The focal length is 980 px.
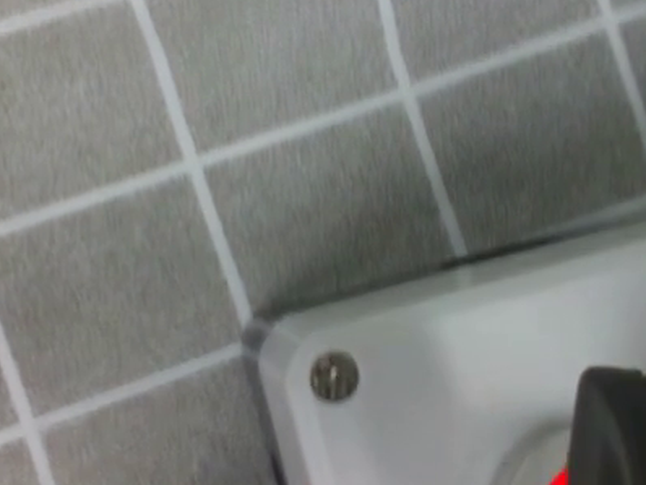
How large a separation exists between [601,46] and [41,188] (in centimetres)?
12.1

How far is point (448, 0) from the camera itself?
210 millimetres

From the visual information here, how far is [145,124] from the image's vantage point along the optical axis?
0.198 metres

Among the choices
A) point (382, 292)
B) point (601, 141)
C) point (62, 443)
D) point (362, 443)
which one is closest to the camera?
point (362, 443)

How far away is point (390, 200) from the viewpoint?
206 mm

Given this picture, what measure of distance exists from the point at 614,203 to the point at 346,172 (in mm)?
58

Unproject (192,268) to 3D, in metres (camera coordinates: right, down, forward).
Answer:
(-0.027, 0.005, 0.198)

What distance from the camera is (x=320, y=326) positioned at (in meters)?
0.140

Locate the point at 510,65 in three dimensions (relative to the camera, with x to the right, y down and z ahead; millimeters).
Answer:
(40, -38, 211)

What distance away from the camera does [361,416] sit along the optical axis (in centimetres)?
13.7

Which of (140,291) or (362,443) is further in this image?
(140,291)

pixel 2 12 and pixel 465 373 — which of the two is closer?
pixel 465 373

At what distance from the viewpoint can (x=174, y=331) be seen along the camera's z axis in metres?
0.197

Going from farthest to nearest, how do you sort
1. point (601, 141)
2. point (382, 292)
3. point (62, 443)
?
point (601, 141)
point (62, 443)
point (382, 292)

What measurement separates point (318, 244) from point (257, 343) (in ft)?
0.079

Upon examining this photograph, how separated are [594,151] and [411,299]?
0.088 metres

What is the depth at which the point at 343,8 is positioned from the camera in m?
0.206

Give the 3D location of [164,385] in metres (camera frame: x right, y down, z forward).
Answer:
(-0.032, 0.029, 0.196)

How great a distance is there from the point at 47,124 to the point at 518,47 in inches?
3.91

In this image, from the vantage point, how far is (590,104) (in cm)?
21.4

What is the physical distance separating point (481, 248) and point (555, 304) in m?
0.067

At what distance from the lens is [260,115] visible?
202mm

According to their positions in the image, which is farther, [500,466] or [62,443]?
[62,443]
